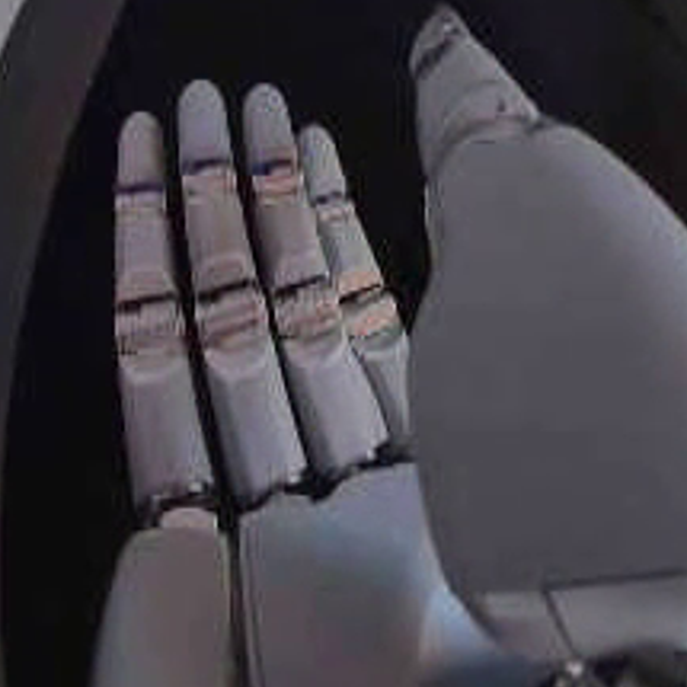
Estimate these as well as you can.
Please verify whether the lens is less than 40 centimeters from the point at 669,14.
No

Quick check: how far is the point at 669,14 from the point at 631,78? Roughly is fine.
It comes to 30 centimeters.

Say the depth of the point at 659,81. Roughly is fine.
Depth: 80 centimeters.

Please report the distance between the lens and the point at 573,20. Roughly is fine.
Maybe 71 centimeters.

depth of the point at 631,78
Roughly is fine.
The camera is 77 centimeters from the point at 631,78.

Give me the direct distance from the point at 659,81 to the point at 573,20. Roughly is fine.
Straight line: 33 centimeters.

